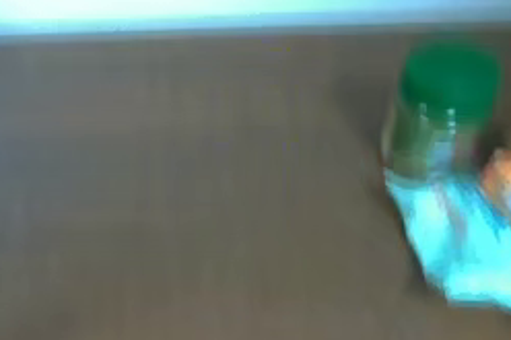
(1) 4.4 cm: is the green-lidded jar near x=439, y=114 wider than that? (yes/no)
Solution: Yes
(2) How far away from the viewer does the green-lidded jar near x=439, y=114 sit (centimetres)?
Solution: 45.2 cm
(3) I'd like the real length of the green-lidded jar near x=439, y=114, please. (Unit: centimetres)
Solution: 9.8 cm
